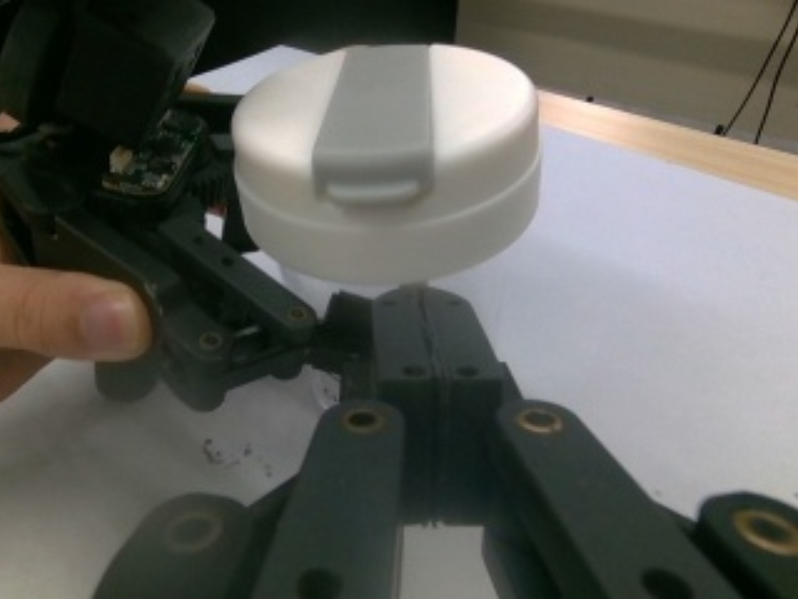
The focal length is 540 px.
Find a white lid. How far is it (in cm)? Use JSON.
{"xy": [385, 133], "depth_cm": 11.7}
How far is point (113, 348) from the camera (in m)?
0.12
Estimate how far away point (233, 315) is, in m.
0.13
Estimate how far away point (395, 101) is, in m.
0.13
